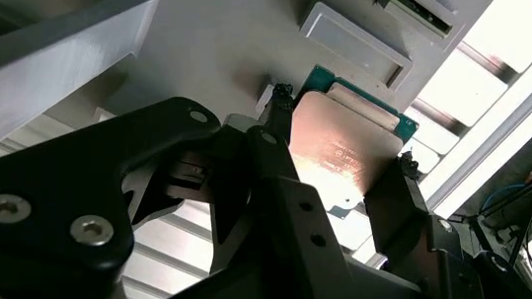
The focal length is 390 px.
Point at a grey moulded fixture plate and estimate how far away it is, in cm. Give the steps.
Position in the image: (333, 31)
Edge pixels: (308, 16), (405, 76)
Apparent size = √((405 − 308)² + (76 − 16)²) = 114 px
True size ≈ 5.7 cm
Distance from the camera = focal length × true size ÷ apparent size = 390 × 5.7 ÷ 114 = 19.5 cm
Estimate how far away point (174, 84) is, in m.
0.22
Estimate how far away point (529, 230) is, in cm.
120.3
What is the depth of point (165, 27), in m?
0.20
